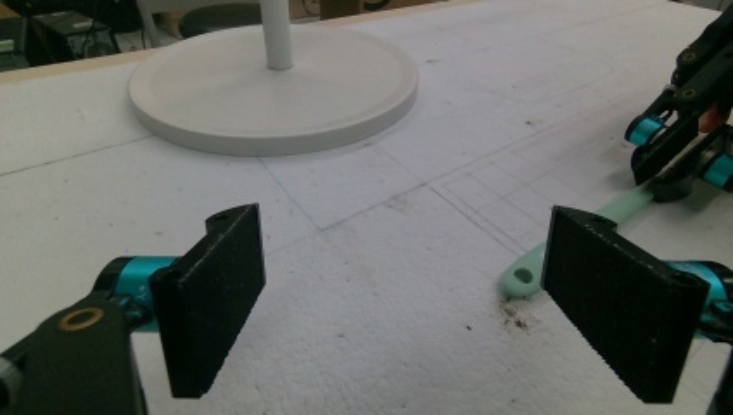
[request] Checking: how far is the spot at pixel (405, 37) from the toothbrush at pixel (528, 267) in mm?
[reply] 319 mm
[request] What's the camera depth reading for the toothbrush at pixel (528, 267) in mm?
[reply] 156 mm
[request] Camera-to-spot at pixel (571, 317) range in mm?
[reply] 92 mm
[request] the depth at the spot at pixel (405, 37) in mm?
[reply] 398 mm
